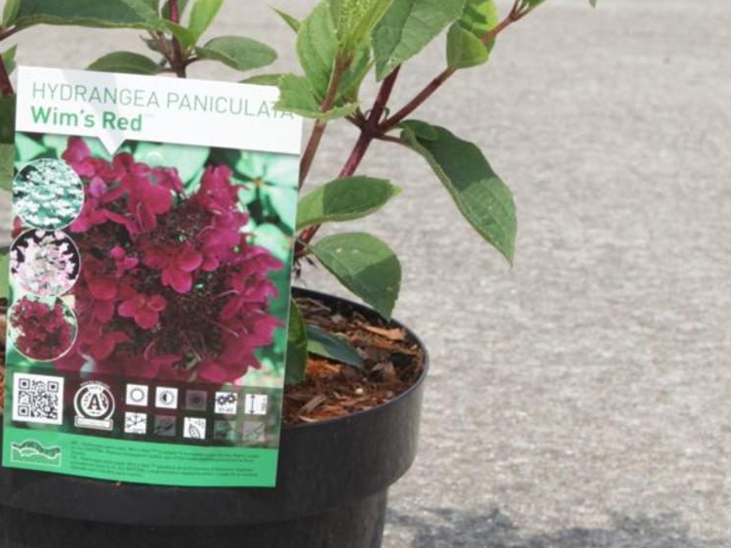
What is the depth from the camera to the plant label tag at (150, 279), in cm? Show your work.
Edges: (150, 76), (150, 485)
Physical span across the line of sight ≈ 38.1 cm
Span in the image = 485 − 76 = 409 px
Focal length ≈ 1810 px
Distance = focal length × physical span ÷ span in the image = 1810 × 38.1 ÷ 409 = 168.6 cm
